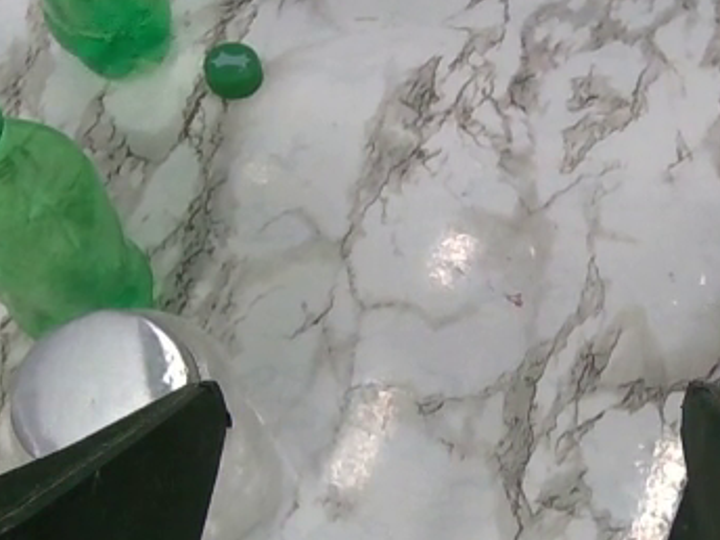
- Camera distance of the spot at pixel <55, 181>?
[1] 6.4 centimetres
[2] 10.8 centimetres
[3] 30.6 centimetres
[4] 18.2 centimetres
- 3
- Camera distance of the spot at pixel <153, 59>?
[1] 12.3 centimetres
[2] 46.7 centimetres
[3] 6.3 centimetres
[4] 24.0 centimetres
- 2
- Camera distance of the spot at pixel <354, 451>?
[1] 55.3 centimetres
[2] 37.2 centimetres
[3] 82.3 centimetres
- 2
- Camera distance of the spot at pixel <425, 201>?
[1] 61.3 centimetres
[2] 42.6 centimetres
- 2
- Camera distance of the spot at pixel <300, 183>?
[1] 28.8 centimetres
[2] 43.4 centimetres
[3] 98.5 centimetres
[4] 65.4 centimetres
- 2
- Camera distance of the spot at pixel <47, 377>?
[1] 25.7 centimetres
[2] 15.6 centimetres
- 1
